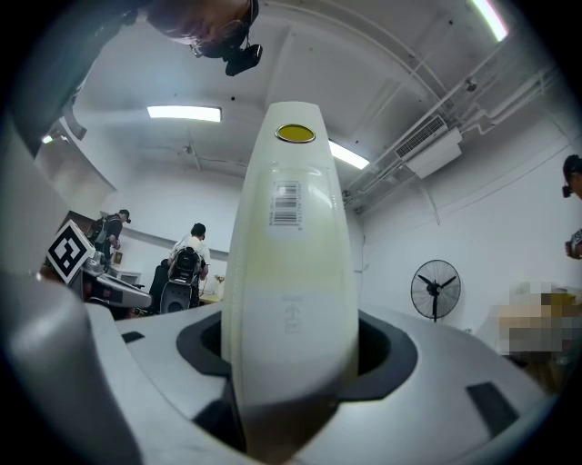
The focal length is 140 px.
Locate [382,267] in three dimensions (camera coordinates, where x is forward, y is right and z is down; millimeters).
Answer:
(2444, 1794, 704)

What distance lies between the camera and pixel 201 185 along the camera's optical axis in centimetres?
240.7

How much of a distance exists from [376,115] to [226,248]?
3.192m

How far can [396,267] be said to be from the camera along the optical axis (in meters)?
2.140

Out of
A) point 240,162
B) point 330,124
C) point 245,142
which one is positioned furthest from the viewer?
point 240,162

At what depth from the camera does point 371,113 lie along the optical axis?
148.8 centimetres

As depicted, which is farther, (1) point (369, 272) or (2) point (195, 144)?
(1) point (369, 272)

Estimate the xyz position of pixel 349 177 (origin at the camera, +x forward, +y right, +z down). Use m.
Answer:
(2.599, 1.159, -1.134)

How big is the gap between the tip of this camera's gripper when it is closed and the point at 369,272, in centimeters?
319.4

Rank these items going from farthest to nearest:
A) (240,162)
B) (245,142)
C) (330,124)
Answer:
(240,162) > (245,142) > (330,124)

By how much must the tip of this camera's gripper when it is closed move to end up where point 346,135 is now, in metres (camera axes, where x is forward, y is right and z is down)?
(1.809, 0.878, -1.657)

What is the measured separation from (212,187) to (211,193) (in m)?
0.152

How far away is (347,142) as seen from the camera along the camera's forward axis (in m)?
2.011

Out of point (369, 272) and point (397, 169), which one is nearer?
point (397, 169)

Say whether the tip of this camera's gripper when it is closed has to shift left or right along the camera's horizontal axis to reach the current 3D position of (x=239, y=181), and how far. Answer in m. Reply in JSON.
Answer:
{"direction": "left", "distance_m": 1.121}

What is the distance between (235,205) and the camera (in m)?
2.502

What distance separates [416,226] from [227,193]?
3580 mm

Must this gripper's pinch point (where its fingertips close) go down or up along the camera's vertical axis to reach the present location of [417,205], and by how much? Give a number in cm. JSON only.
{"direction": "up", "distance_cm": 53.9}

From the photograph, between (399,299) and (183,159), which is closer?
(399,299)

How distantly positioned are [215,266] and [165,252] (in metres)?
0.985

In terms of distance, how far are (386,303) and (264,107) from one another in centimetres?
382.9

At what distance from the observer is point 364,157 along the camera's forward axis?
67.09 inches

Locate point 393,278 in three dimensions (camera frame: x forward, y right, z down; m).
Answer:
(2.150, 1.852, 0.850)

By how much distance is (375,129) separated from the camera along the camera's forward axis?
169.8 cm

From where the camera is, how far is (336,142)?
1.578 meters

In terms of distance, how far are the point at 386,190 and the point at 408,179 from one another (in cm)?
57.0

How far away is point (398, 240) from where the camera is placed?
2236mm
